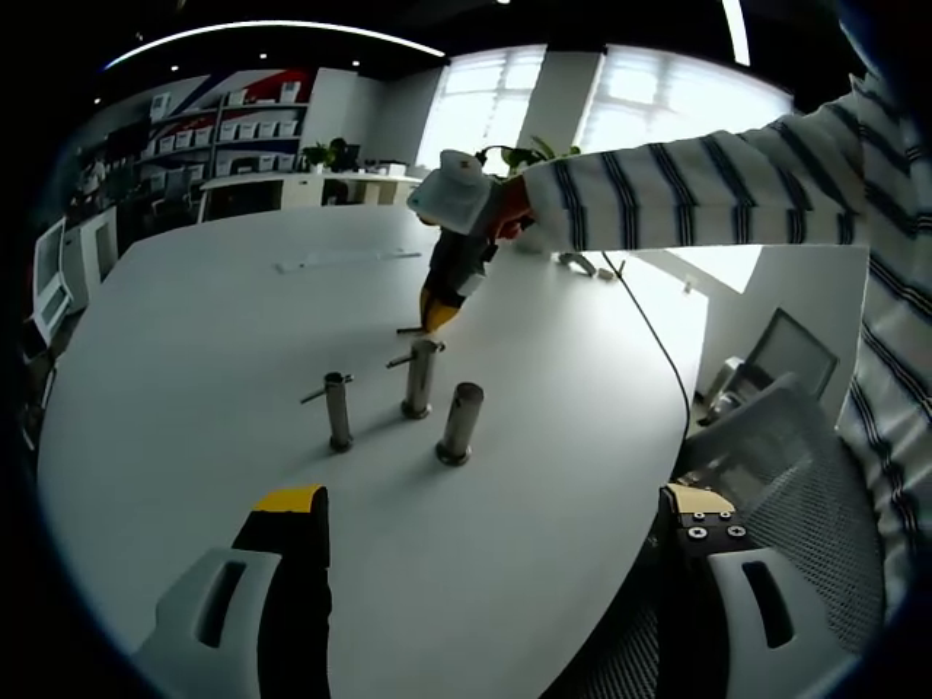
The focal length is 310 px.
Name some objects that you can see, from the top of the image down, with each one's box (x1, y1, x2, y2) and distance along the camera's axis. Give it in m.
- white storage box: [278, 154, 296, 172], 3.165 m
- metal cylindrical pin: [402, 339, 444, 419], 0.243 m
- metal cylindrical pin: [325, 373, 352, 453], 0.173 m
- metal cylindrical pin: [435, 383, 483, 466], 0.214 m

